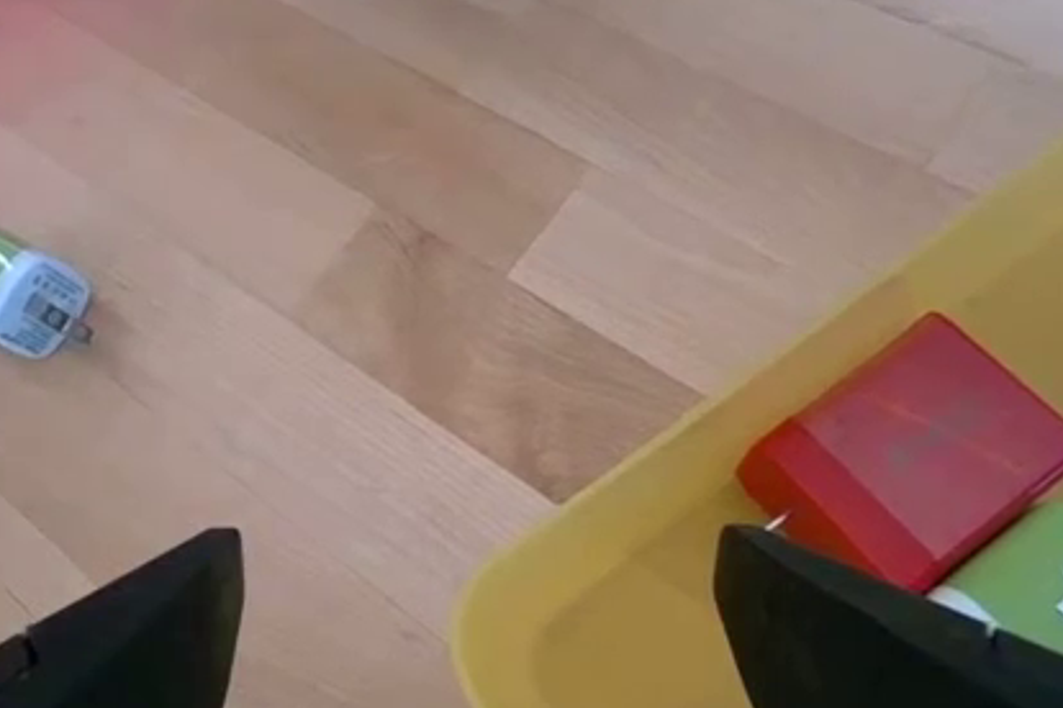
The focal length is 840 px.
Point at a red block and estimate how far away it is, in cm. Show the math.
Pixel: (925, 450)
Opposite edges: (845, 381), (984, 542)
Size in pixels = sqrt((984 - 845)^2 + (542 - 381)^2) = 213 px
Real size: about 4.4 cm
Depth = focal length * real size / size in pixels = 840 * 4.4 / 213 = 17.4 cm
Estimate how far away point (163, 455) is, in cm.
24.2
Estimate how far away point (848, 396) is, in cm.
18.9
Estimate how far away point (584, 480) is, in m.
0.221
